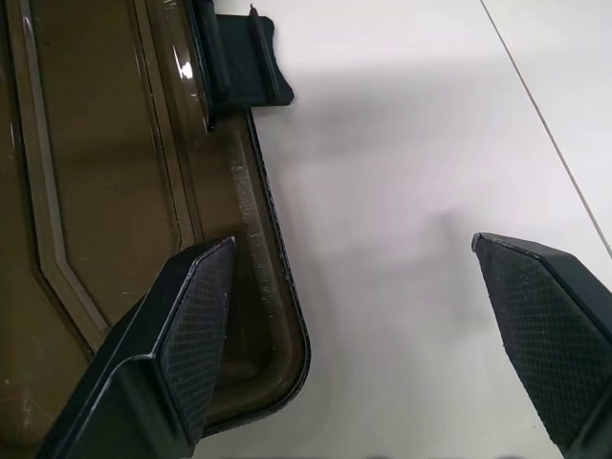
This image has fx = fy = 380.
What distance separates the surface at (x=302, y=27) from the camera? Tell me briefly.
The camera depth at the surface at (x=302, y=27) is 135 millimeters.
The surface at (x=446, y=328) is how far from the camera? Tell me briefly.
The camera depth at the surface at (x=446, y=328) is 115 millimeters.
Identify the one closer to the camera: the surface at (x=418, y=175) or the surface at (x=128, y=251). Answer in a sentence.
Of the surface at (x=418, y=175) and the surface at (x=128, y=251), nearest the camera position is the surface at (x=128, y=251).
